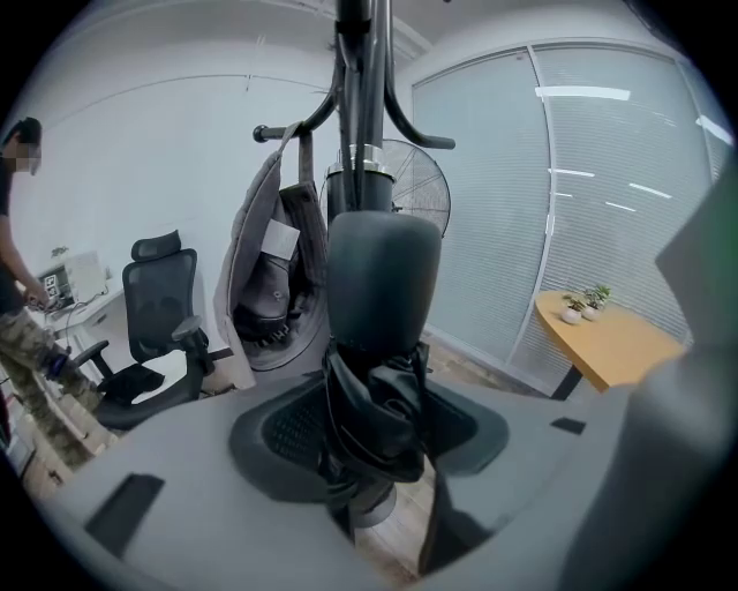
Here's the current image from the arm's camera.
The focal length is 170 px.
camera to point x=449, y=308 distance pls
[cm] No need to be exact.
142 centimetres

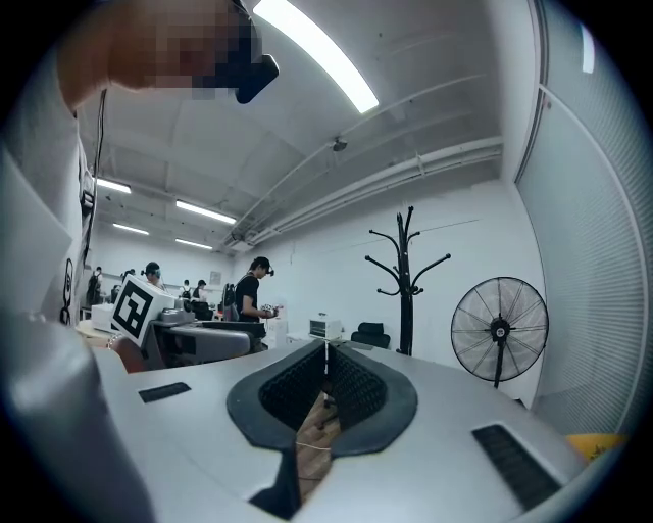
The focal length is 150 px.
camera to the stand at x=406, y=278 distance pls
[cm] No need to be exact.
64 centimetres

